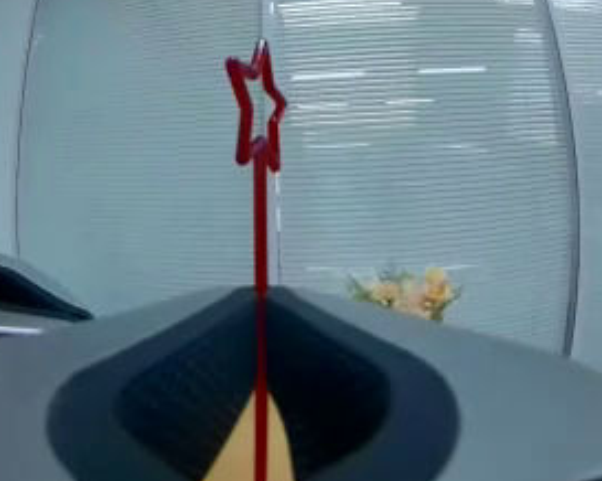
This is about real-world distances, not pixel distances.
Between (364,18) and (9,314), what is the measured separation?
117.6 centimetres

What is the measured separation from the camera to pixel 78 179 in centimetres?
105.2

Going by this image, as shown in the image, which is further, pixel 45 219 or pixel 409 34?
pixel 45 219

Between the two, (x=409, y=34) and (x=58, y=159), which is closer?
(x=409, y=34)

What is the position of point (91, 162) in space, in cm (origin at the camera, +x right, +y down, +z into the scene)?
(-75.2, -24.1, 103.9)

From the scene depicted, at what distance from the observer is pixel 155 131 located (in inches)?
39.99

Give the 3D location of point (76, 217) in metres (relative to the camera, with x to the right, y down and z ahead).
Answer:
(-0.814, -0.038, 1.078)

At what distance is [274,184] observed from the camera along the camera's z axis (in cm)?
105.3

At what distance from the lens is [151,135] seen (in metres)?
1.019

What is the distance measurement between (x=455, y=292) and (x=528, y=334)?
2.746ft

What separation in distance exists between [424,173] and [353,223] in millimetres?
278

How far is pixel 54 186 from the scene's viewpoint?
105.8 cm

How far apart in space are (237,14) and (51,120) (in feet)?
2.742

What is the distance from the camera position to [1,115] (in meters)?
0.990

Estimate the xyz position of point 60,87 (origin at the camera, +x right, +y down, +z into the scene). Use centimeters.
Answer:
(-93.2, -53.2, 98.6)

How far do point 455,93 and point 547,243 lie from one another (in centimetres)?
61.3

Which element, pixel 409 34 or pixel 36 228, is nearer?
pixel 409 34

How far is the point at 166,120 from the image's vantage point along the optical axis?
39.71 inches

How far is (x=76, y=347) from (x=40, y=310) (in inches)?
6.19

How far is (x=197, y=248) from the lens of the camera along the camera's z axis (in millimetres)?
1087

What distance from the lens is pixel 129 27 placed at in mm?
942
